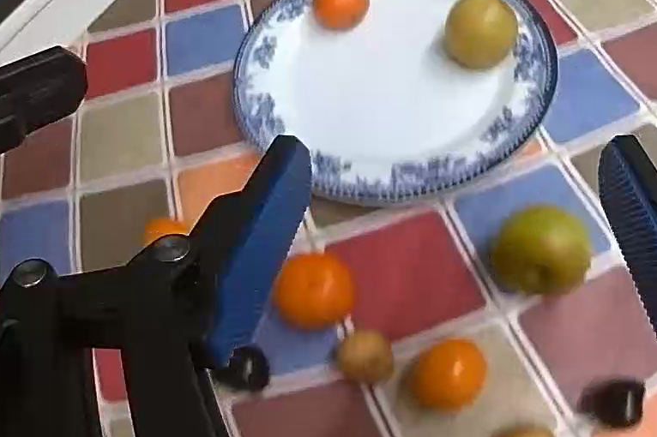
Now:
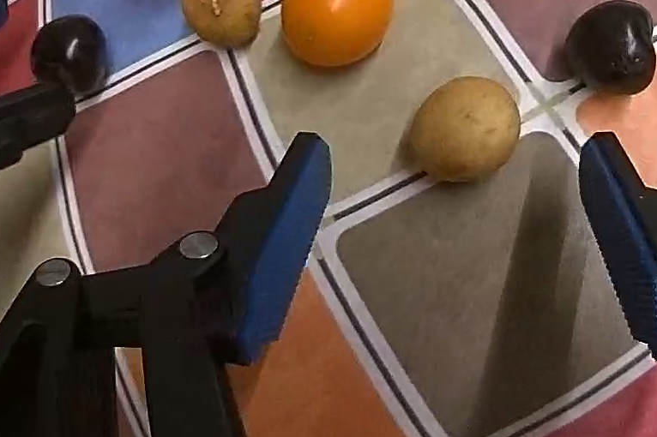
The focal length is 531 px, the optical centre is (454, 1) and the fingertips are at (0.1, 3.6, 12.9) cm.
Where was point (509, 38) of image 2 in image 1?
[555, 389]
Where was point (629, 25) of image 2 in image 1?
[630, 396]
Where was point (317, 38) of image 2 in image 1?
[437, 393]
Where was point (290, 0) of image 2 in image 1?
[421, 368]
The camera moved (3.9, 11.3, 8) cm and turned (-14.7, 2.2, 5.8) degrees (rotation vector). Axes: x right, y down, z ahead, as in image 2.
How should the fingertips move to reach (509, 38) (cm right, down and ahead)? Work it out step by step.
Match in image 1: (555, 389)
Lens distortion: too large to triangulate
Estimated depth ≈ 16.3 cm
Right of the camera = (x - centre x) * depth / focal length = (509 - 454) * 16.3 / 531 = 1.7 cm
Down from the camera = (y - centre y) * depth / focal length = (38 - 1) * 16.3 / 531 = 1.1 cm
Offset = (right, down, depth) - fingertips = (1.7, 1.1, 16.3) - (0.1, 3.6, 12.9) = (1.6, -2.5, 3.4) cm
Would closing now pinch that exact spot? no
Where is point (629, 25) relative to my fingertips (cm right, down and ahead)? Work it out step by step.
Match in image 1: (630, 396)
Lens distortion: too large to triangulate
Estimated depth ≈ 13.9 cm
Right of the camera ≈ 4.8 cm
Down from the camera ≈ 0.7 cm
Offset = (right, down, depth) - fingertips = (4.8, 0.7, 13.9) - (0.1, 3.6, 12.9) = (4.7, -2.9, 1.0) cm
Would closing now pinch that exact spot? no
